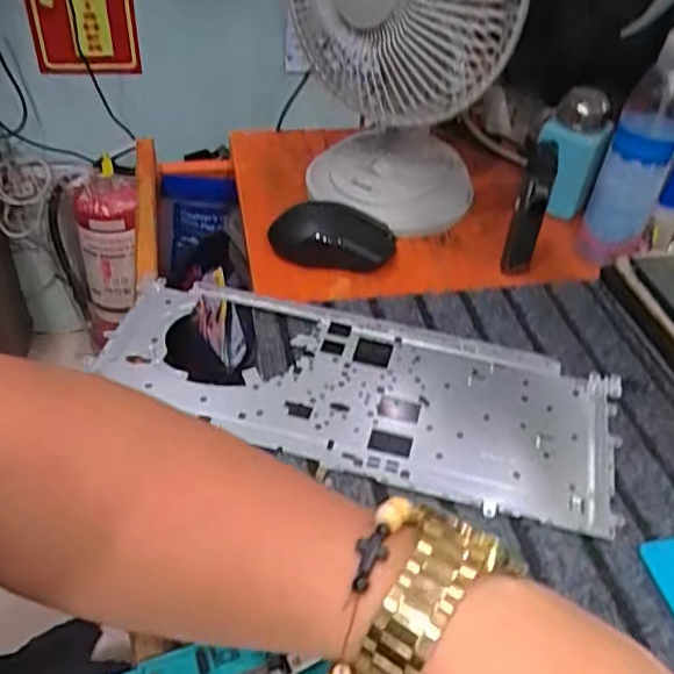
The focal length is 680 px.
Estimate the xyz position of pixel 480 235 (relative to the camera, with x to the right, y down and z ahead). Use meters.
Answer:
(0.126, -0.089, 0.593)

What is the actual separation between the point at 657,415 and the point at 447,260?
0.682 ft

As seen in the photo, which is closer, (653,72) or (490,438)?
(490,438)

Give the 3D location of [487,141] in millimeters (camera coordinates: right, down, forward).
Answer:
(171, -222, 766)

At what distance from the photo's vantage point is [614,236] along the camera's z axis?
56.0cm

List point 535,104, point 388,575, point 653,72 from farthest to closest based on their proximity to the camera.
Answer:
point 535,104 → point 653,72 → point 388,575

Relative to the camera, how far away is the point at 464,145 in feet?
2.38

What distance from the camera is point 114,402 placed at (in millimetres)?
298

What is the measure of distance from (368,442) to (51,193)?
133.8cm

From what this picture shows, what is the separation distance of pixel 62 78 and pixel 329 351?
1661 millimetres

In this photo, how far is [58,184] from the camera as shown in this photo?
1.50 meters

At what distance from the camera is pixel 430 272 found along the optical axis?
56.2cm

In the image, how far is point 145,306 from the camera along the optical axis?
1.658 feet

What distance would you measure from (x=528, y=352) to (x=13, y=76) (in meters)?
1.55

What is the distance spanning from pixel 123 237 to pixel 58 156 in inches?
12.68

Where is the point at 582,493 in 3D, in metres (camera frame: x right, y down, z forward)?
(0.142, 0.091, 0.391)

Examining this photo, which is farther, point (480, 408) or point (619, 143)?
point (619, 143)

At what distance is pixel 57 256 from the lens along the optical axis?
1583 millimetres

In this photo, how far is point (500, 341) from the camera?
1.616ft

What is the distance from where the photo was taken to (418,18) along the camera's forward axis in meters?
0.50

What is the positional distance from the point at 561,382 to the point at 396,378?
111 mm

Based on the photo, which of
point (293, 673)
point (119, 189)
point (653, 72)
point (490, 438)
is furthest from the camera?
point (119, 189)

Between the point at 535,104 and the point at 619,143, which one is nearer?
the point at 619,143
